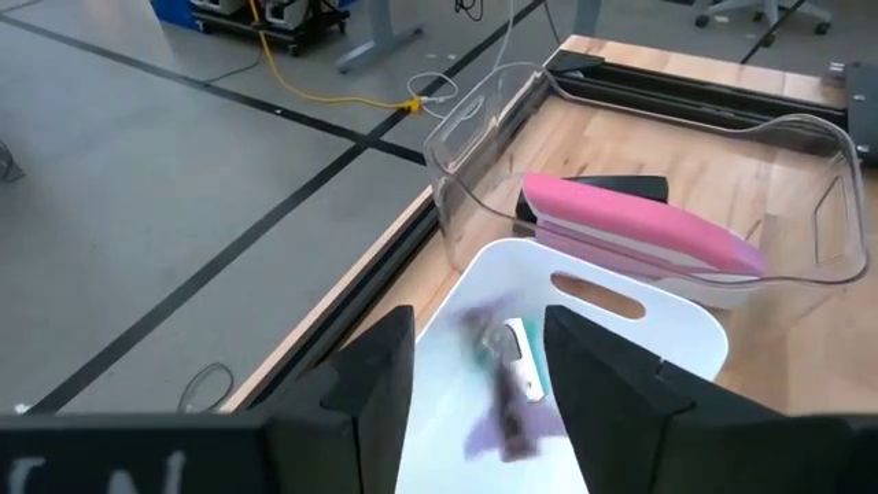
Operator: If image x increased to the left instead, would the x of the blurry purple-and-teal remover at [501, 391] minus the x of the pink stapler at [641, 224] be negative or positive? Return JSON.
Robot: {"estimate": "positive"}
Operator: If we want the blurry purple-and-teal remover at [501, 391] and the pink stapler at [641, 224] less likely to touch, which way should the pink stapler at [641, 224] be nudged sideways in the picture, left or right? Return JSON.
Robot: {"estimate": "right"}
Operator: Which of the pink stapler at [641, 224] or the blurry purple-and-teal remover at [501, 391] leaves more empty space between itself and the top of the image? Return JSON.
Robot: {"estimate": "the blurry purple-and-teal remover"}
